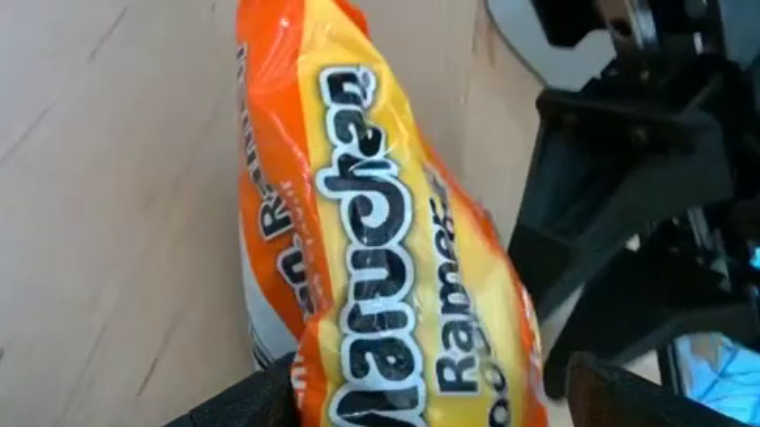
Prompt: Quick one: lateral offset from the jaws to the red Maruchan noodle packet?
Response: Left by 1.0 centimeters

